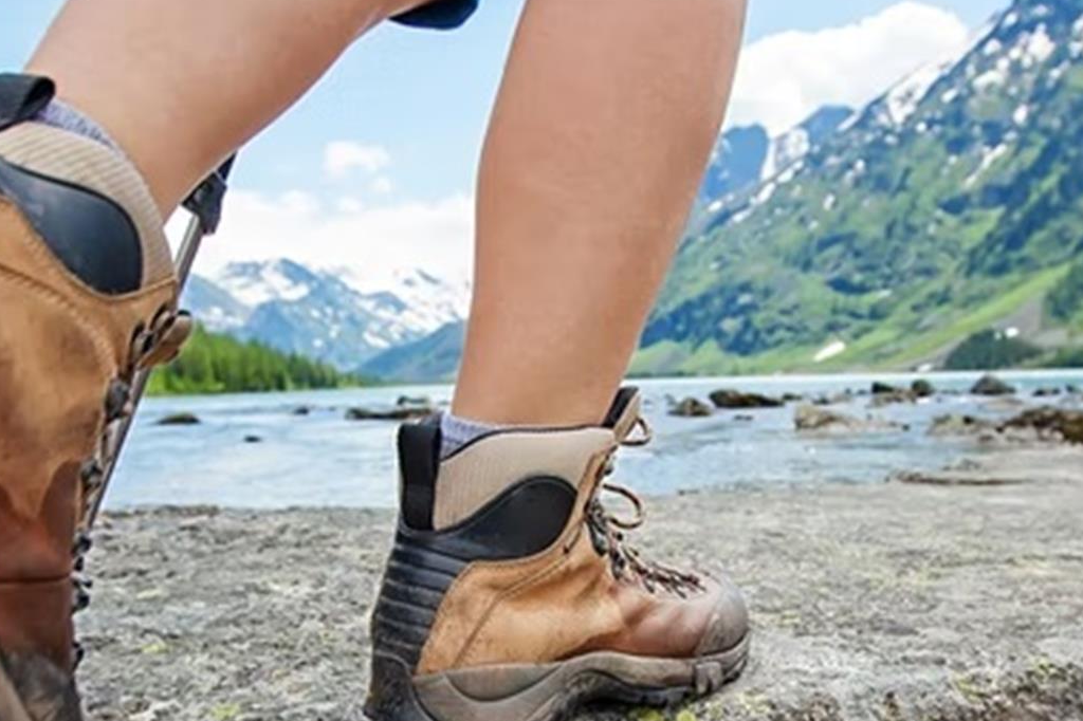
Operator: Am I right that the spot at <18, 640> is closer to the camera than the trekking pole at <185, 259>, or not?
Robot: yes
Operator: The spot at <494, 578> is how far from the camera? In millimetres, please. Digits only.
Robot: 625
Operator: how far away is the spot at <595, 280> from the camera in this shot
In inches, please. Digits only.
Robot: 23.9
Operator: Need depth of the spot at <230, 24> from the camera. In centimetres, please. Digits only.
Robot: 56.9
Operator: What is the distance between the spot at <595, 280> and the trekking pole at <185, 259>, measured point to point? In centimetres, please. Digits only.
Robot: 24.2
